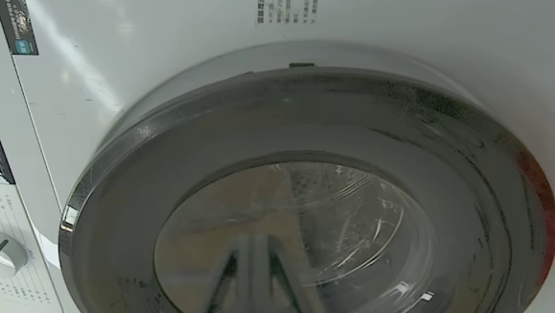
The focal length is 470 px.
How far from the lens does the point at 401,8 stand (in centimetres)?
38.2

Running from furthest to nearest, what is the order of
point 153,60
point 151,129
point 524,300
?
point 524,300 > point 153,60 > point 151,129

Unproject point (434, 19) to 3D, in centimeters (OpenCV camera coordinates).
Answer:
(12.0, -10.4, 38.7)

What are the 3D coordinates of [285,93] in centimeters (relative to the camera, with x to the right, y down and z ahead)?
(0.4, -4.3, 33.4)

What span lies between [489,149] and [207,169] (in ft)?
0.724

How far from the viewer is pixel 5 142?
430 mm

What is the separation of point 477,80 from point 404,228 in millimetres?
180

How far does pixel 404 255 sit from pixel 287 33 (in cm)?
29.0

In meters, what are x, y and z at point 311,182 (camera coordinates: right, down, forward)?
(0.034, 0.027, 0.492)

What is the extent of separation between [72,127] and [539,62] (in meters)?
0.400

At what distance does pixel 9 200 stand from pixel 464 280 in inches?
18.54

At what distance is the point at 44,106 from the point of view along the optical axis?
0.409m

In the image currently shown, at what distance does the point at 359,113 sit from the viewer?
35.2 cm

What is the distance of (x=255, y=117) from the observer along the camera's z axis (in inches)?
13.74

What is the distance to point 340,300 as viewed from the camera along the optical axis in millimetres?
594

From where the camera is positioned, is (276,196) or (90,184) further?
(276,196)

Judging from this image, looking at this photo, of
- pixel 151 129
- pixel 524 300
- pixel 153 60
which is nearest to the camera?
pixel 151 129

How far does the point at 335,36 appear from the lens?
1.279 ft

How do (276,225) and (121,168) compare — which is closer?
(121,168)

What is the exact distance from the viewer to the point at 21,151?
433mm

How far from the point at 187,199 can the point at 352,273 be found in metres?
0.253

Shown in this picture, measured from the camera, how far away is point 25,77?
15.56 inches

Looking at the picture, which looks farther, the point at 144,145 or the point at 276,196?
the point at 276,196
